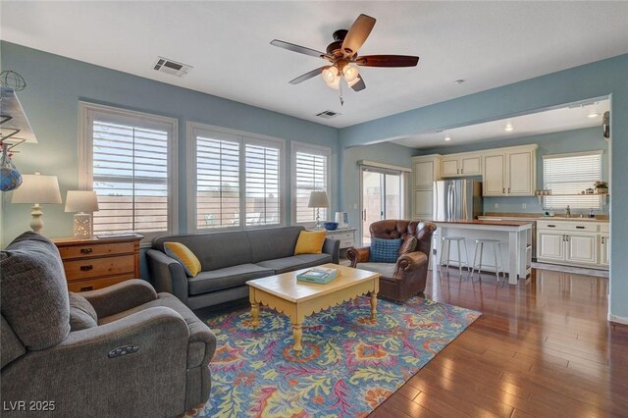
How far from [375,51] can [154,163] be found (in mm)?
2838

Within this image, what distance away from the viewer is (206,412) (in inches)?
69.4

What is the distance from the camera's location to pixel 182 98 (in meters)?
3.79

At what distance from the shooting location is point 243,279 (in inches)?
131

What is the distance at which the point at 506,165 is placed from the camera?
657 cm

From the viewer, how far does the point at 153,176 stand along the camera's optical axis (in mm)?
3564

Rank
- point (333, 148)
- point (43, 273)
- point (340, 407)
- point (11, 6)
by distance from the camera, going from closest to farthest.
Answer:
point (43, 273) → point (340, 407) → point (11, 6) → point (333, 148)

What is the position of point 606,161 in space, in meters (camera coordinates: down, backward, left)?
(-0.91, -5.58, -5.62)

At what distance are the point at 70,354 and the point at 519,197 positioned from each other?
26.0 ft

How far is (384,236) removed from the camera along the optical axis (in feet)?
14.0

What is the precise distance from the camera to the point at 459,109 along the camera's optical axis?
415 cm

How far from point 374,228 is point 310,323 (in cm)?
188

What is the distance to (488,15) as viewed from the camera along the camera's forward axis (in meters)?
2.31

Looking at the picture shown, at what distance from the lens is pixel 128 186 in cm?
338

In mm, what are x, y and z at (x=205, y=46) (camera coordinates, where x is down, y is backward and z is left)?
(-1550, -2777, 1035)

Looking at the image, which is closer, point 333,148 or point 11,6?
point 11,6

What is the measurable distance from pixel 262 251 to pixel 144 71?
262 cm

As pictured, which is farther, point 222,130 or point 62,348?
point 222,130

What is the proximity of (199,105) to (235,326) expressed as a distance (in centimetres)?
288

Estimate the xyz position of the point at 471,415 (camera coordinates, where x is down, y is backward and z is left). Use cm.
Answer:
(123, -173, -94)

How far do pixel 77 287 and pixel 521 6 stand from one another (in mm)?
4351

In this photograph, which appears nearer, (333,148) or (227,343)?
(227,343)

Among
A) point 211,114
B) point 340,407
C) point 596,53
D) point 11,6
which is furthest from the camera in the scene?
point 211,114
